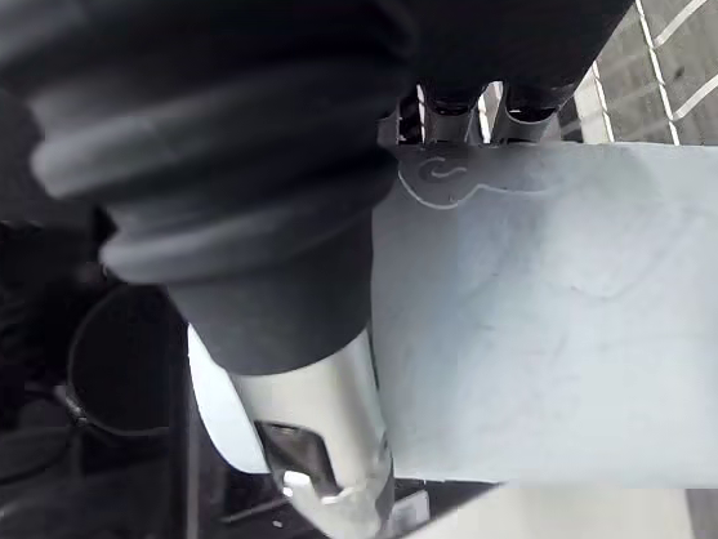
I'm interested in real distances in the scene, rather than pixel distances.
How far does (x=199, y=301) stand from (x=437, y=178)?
53 millimetres

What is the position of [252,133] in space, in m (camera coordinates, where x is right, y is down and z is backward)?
(-0.011, -0.013, -0.039)

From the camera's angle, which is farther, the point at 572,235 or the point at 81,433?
the point at 81,433

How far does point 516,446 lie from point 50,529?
134 millimetres

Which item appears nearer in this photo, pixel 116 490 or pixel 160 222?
pixel 160 222

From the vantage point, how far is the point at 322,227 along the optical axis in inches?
1.81

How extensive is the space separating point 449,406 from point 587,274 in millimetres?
37

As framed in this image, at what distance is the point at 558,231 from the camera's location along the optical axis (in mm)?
77

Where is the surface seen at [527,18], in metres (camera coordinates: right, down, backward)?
(0.026, -0.039, -0.061)

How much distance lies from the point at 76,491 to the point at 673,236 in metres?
0.171

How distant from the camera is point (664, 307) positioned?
7.3 centimetres

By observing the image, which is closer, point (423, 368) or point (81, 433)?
point (423, 368)

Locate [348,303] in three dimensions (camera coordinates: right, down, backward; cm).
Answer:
(-0.1, 0.5, -5.6)

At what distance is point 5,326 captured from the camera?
11.1 cm

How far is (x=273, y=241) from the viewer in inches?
1.75

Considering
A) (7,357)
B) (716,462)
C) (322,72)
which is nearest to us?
(322,72)

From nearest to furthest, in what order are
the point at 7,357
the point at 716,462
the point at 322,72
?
the point at 322,72 → the point at 716,462 → the point at 7,357

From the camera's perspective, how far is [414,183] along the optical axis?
8.1 cm

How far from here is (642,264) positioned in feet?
0.245

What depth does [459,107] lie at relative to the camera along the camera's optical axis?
98 millimetres

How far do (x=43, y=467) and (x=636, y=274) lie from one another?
0.162m

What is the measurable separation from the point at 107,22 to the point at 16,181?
11.4 cm

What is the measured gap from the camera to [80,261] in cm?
12.7
